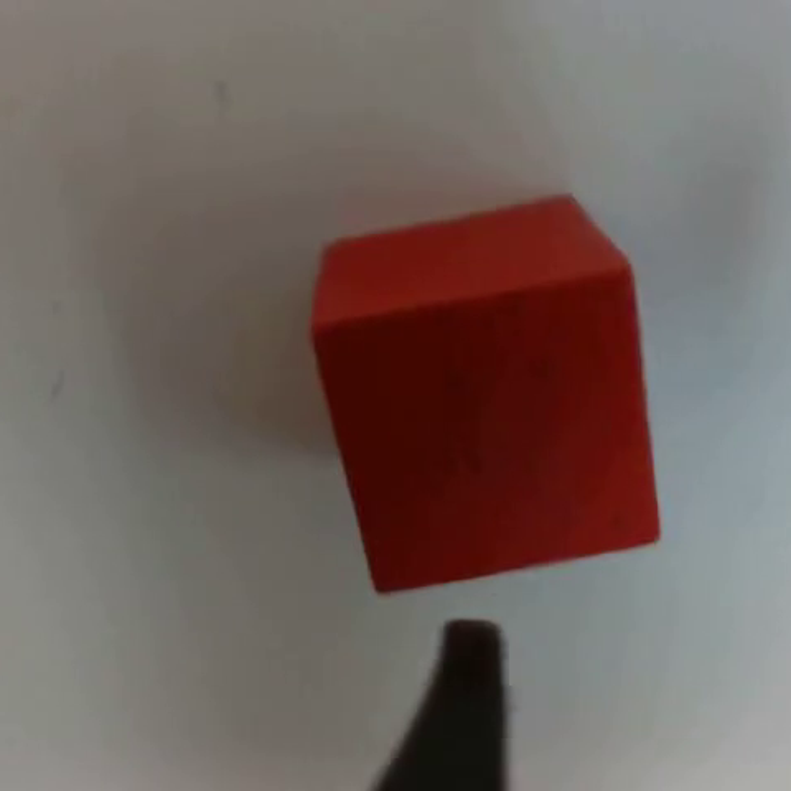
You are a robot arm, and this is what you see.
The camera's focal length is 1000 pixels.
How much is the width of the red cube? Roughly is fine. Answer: 48 mm
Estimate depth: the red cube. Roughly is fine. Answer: 152 mm
